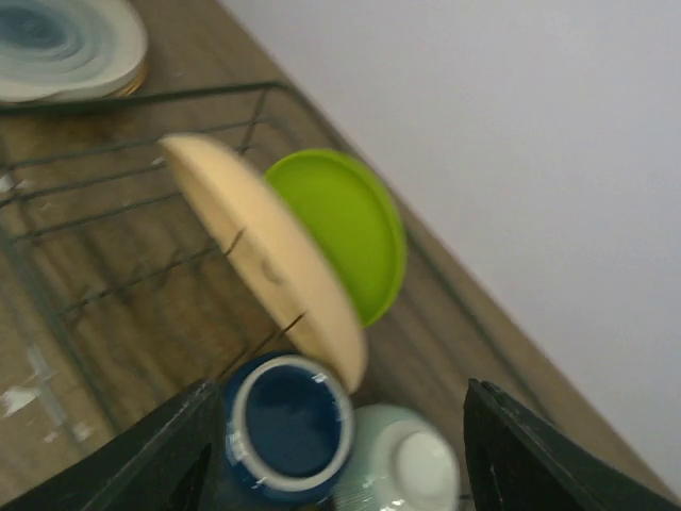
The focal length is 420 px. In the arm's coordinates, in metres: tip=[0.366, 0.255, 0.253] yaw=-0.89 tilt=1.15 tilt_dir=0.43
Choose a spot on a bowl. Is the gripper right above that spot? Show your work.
Bowl: at (402, 462)
Spot straight below the gripper: (165, 505)
Error right in the picture ≈ 0.132 m
Error up in the picture ≈ 0.026 m
Picture right, in the arm's axes = (cos(yaw), sin(yaw)) = (cos(-0.89), sin(-0.89)) = (0.629, -0.777)
Picture up, in the arm's axes = (-sin(yaw), cos(yaw)) = (0.777, 0.629)
Move = error right * picture right + error up * picture up = 0.132 * (0.629, -0.777) + 0.026 * (0.777, 0.629) = (0.103, -0.086) m
Target = tip + move = (0.366, 0.255) + (0.103, -0.086) = (0.469, 0.169) m
Length of the move = sqrt(0.103^2 + (-0.086)^2) = 0.134 m
Lined up (within 0.02 m)? 0.134 >= 0.02, so no
